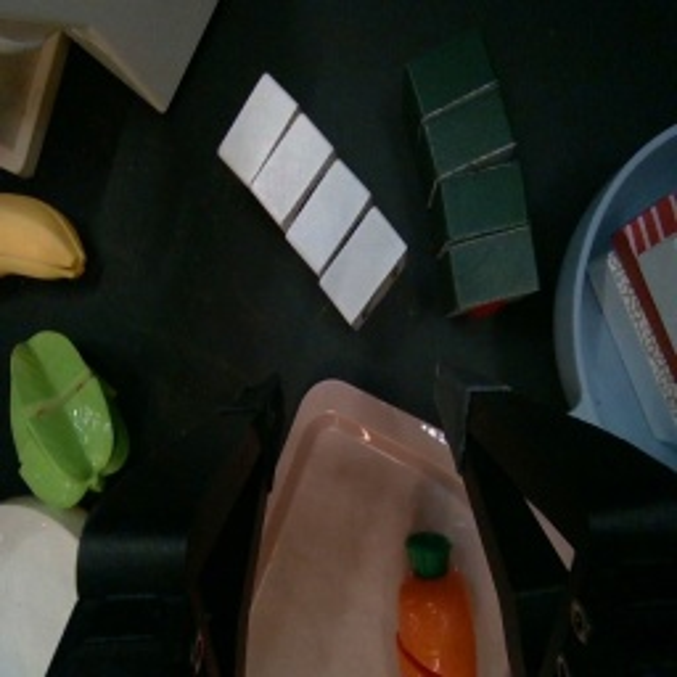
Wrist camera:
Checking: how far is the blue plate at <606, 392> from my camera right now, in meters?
Close to 0.196 meters.

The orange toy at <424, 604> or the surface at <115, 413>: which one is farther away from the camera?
The surface at <115, 413>, it's more distant.

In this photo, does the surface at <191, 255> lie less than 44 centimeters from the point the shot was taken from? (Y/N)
Y.

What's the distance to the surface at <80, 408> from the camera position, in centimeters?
20.1 centimeters.

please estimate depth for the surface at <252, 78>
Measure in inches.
It's about 9.1 inches away.

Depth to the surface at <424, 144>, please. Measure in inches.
7.4 inches or so.

